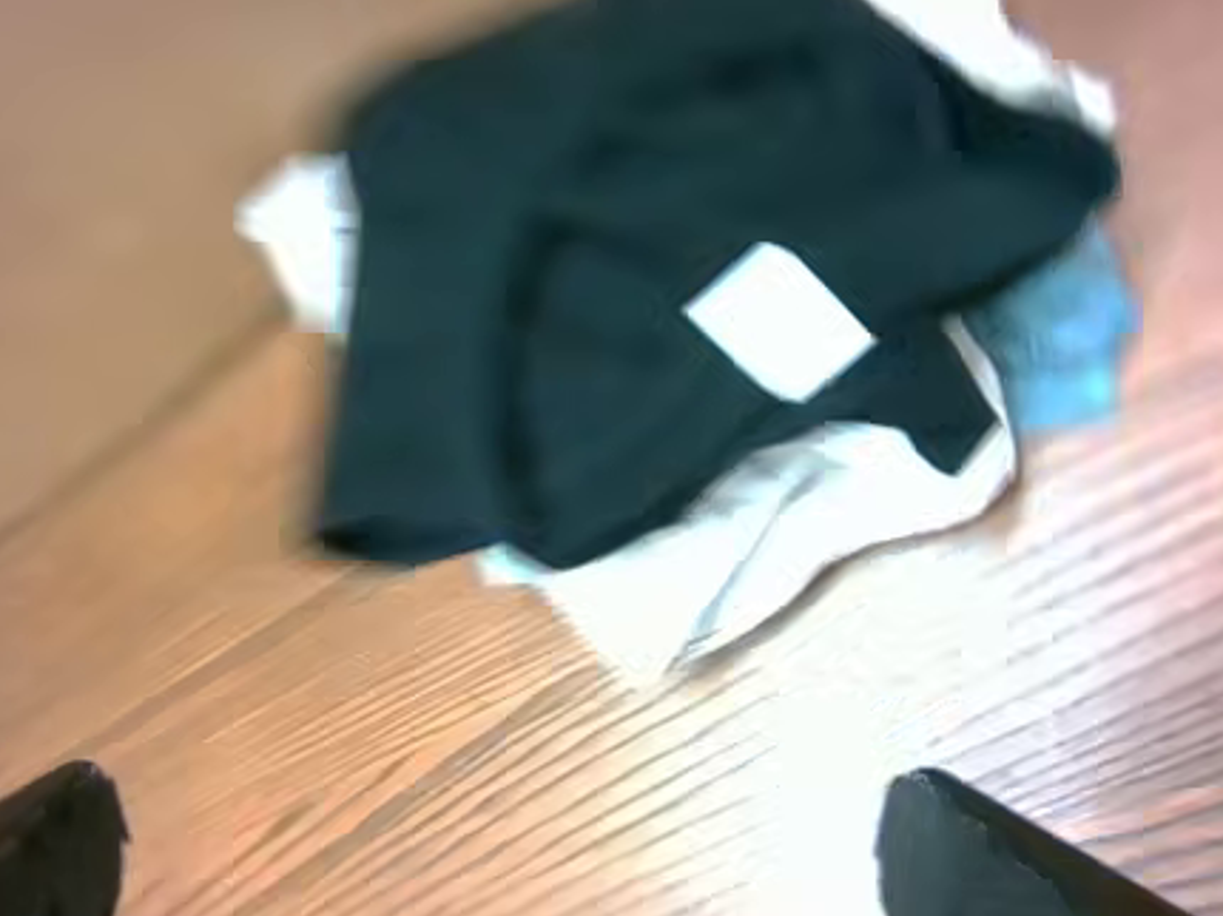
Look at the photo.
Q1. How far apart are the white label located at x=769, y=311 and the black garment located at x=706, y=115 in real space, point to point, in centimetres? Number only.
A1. 6.3

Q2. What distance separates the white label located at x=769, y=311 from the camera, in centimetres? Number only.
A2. 24.0

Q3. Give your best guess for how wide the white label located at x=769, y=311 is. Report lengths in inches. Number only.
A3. 1.6

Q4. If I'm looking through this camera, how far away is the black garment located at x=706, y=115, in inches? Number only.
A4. 10.2

